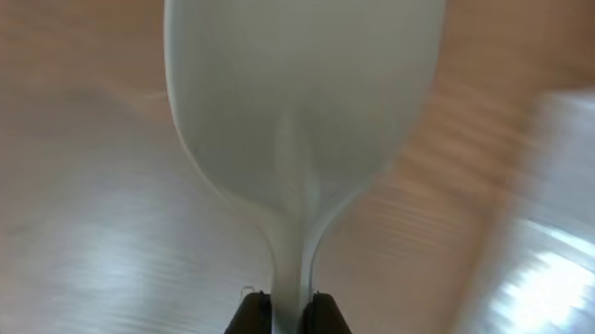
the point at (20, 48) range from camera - 22.1 cm
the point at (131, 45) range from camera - 23.0 cm
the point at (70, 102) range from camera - 23.0 cm
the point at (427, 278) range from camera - 29.1 cm
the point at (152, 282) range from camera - 25.8 cm
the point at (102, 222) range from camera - 24.6 cm
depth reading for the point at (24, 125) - 22.8 cm
